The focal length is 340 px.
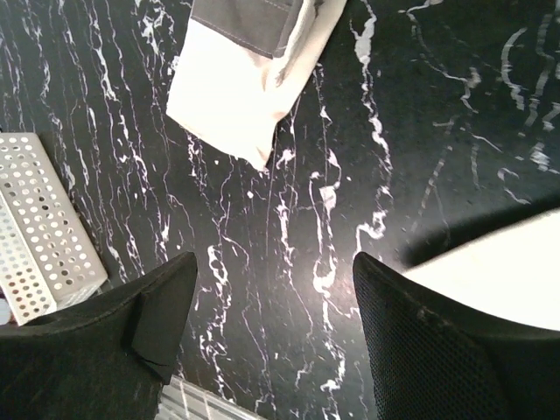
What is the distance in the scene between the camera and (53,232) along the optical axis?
0.495 m

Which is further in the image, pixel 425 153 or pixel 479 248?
pixel 425 153

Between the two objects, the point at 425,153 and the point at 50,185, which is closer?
the point at 425,153

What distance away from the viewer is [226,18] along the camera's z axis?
0.884ft

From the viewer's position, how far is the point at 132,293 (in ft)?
0.303

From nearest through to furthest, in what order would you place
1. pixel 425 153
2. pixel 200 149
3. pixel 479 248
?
pixel 479 248, pixel 425 153, pixel 200 149

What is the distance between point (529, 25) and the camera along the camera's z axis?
0.174 metres

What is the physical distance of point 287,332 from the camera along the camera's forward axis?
12.96 inches

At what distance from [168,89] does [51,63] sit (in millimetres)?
257

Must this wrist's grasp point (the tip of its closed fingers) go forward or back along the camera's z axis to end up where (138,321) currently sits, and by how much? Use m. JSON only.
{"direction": "back", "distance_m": 0.062}

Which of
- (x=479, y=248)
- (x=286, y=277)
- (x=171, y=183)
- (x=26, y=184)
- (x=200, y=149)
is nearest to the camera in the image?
(x=479, y=248)

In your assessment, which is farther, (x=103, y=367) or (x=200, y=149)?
(x=200, y=149)

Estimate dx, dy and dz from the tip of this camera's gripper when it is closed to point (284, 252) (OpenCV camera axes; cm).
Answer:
(0.6, 1.5, 15.7)

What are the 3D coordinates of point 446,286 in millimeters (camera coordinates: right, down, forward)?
(102, 45, 209)

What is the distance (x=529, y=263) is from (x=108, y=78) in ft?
1.453

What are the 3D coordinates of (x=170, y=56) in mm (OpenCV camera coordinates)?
(-108, -153, 332)

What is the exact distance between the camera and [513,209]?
19.8 cm

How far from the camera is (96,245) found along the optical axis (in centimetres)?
52.3

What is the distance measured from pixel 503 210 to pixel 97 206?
0.490 meters

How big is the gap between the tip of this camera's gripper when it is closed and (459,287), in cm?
12.8

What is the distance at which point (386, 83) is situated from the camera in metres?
0.222

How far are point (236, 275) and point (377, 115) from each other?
0.209 m

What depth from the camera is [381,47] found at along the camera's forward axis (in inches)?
8.59

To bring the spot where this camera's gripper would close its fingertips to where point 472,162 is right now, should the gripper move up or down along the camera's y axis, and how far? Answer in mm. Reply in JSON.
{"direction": "up", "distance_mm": 50}

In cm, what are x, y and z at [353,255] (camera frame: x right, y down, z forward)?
(5.6, 3.3, 26.7)

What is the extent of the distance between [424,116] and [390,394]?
17.1 cm

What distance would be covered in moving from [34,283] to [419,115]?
695 millimetres
